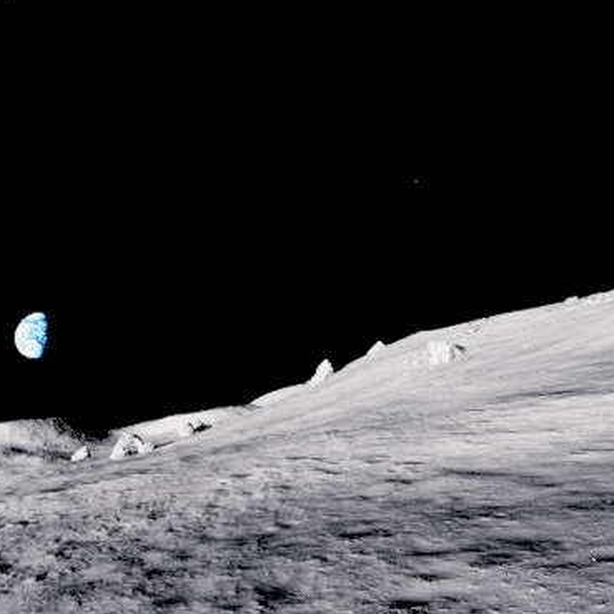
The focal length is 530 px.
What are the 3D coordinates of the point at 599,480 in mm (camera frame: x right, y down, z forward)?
(6242, 3873, 11925)

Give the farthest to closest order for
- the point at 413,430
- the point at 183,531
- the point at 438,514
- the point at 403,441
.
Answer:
1. the point at 413,430
2. the point at 403,441
3. the point at 183,531
4. the point at 438,514

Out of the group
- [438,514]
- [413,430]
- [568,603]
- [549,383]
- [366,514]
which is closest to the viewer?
[568,603]

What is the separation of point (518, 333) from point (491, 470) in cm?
4136

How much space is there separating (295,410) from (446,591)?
171ft

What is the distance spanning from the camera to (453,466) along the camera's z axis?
53.8 ft

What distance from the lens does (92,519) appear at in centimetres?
1889

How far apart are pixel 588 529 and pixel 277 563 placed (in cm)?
519

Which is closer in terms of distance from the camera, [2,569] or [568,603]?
[568,603]

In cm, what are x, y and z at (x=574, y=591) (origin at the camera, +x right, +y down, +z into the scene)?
(314, 343, 632)

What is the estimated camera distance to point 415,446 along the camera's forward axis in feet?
69.6

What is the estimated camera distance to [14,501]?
3269cm

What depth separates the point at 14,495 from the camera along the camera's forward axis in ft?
132

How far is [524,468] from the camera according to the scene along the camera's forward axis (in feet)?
47.5

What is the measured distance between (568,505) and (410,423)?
58.1ft

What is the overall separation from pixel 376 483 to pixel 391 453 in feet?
16.2

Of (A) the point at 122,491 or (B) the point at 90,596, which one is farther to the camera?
(A) the point at 122,491

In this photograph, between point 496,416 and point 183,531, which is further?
point 496,416

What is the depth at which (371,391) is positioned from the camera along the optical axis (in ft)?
169

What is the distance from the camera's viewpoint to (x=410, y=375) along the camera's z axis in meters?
52.7

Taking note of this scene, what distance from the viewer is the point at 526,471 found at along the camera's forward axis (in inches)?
552

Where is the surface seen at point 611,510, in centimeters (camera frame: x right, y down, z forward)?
(525, 365, 959)

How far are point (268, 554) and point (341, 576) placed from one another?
2484 mm
